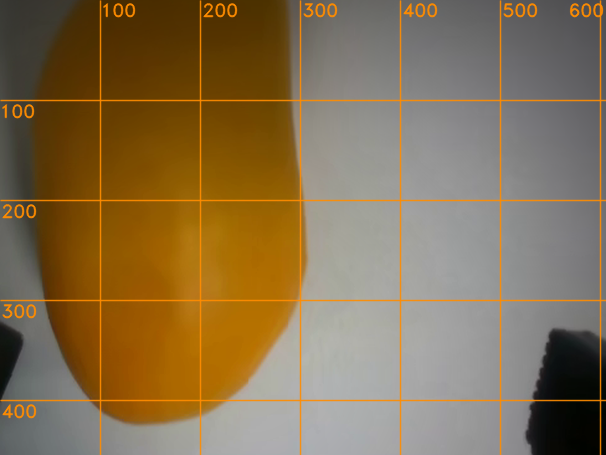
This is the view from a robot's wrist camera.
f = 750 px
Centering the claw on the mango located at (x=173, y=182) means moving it 11 mm left and 17 mm up.
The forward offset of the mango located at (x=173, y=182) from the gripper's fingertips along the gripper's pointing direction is 48 mm.
